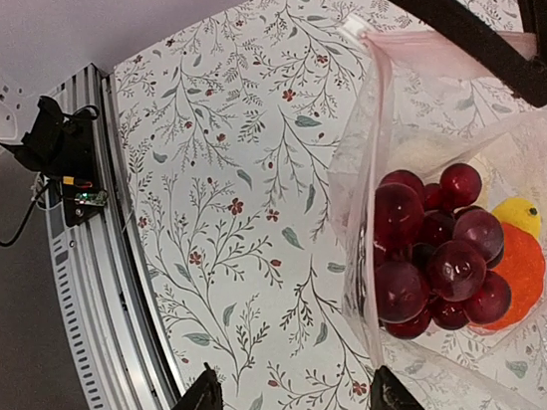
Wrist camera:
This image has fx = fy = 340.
What distance separates point 395,362 from the camera? Answer in centimeters.
Answer: 30.9
Need depth of point 60,345 from the camera. Answer in centimeters.
Answer: 38.8
depth from camera for point 472,60
Answer in centimeters.
Answer: 8.4
ok so point 133,398 and point 255,53, which one is further away from the camera in this shot
Answer: point 255,53
Which is the closer of the two, point 160,0 or point 66,314?
Answer: point 66,314
